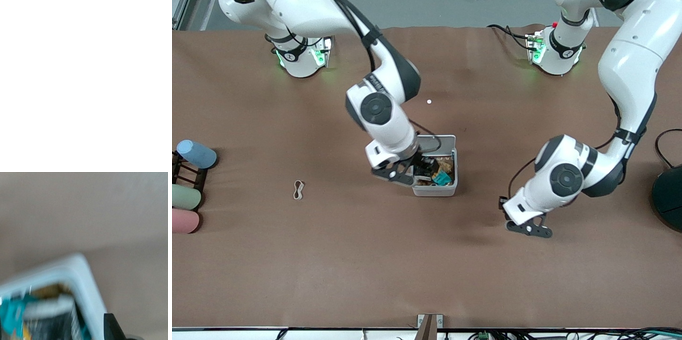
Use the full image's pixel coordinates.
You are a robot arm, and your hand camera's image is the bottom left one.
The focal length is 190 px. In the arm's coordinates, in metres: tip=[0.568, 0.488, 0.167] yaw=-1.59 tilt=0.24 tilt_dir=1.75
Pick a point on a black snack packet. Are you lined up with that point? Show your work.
Black snack packet: pixel (54, 337)
Spot straight below the gripper: (70, 286)
Offset right in the image: about -0.018 m
Offset up in the image: about -0.061 m
Image right, in the arm's axes = (cos(yaw), sin(yaw)) = (cos(-1.59), sin(-1.59)) = (-0.019, -1.000)
Image up, in the arm's axes = (-sin(yaw), cos(yaw)) = (1.000, -0.019)
Move = offset right * image right + offset up * image up = -0.018 * (-0.019, -1.000) + (-0.061) * (1.000, -0.019) = (-0.061, 0.019) m
New position = tip + move = (0.568, 0.488) + (-0.061, 0.019) = (0.507, 0.507) m
Distance to move = sqrt((-0.061)^2 + 0.019^2) = 0.064 m
Lined up (within 0.02 m)? 0.064 >= 0.02, so no
